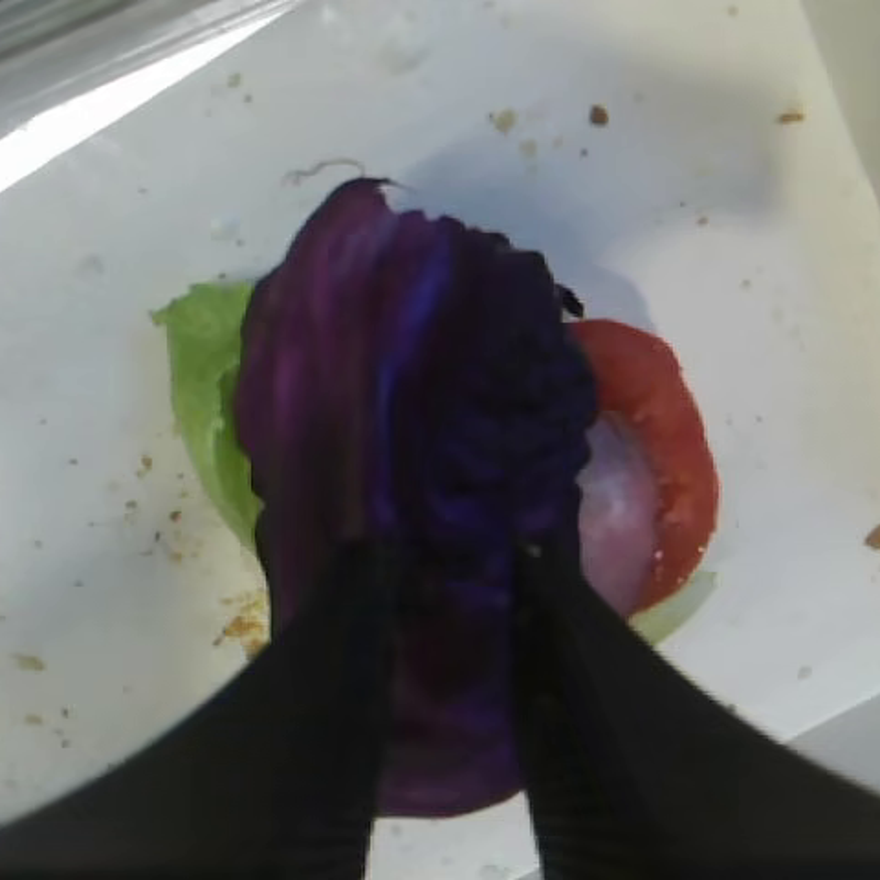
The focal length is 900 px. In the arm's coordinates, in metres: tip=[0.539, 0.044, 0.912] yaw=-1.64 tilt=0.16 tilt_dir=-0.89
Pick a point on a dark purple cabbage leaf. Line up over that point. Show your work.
Dark purple cabbage leaf: at (415, 395)
Where the gripper would land: (455, 605)
Error right in the picture ≈ -0.004 m
Error up in the picture ≈ 0.027 m
Picture right, in the arm's axes = (cos(yaw), sin(yaw)) = (cos(-1.64), sin(-1.64)) = (-0.069, -0.998)
Picture up, in the arm's axes = (-sin(yaw), cos(yaw)) = (0.998, -0.069)
Move = error right * picture right + error up * picture up = -0.004 * (-0.069, -0.998) + 0.027 * (0.998, -0.069) = (0.027, 0.002) m
Target = tip + move = (0.539, 0.044) + (0.027, 0.002) = (0.566, 0.046) m
Length of the move = sqrt(0.027^2 + 0.002^2) = 0.027 m
Already lined up (within 0.02 m)? 0.027 >= 0.02, so no
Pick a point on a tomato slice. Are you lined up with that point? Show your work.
Tomato slice: at (642, 389)
Where the gripper would land: (455, 605)
Error right in the picture ≈ 0.040 m
Error up in the picture ≈ 0.018 m
Picture right, in the arm's axes = (cos(yaw), sin(yaw)) = (cos(-1.64), sin(-1.64)) = (-0.069, -0.998)
Picture up, in the arm's axes = (-sin(yaw), cos(yaw)) = (0.998, -0.069)
Move = error right * picture right + error up * picture up = 0.040 * (-0.069, -0.998) + 0.018 * (0.998, -0.069) = (0.015, -0.041) m
Target = tip + move = (0.539, 0.044) + (0.015, -0.041) = (0.554, 0.003) m
Length of the move = sqrt(0.015^2 + (-0.041)^2) = 0.044 m
Lined up (within 0.02 m)? 0.044 >= 0.02, so no
